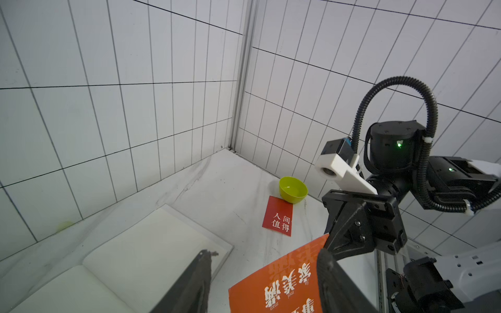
the lime green bowl broader than 4.6 cm
Format: JSON

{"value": true}

Between the orange card at pixel (277,221) and the lime green bowl, which is nearer the lens? Format: JSON

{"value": "orange card"}

For my lab report, what is the width of the orange card at pixel (277,221) in centimetres? Format: JSON

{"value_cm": 9.1}

How distant is the lime green bowl at pixel (293,187) from the orange card at pixel (277,221) in centimetres? Format: JSON

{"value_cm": 17.5}

